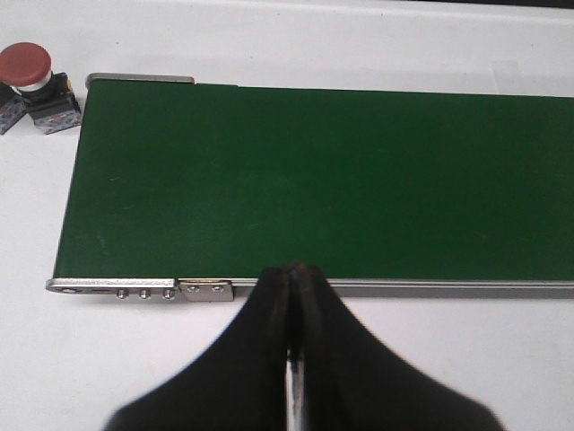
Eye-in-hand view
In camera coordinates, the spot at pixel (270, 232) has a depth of 0.297 metres.
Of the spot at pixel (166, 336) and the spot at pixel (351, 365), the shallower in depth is the spot at pixel (351, 365).
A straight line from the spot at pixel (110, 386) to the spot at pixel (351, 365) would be 0.304 metres long.
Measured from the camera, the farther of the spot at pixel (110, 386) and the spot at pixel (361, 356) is the spot at pixel (110, 386).
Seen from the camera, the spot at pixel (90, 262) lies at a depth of 0.279 metres.
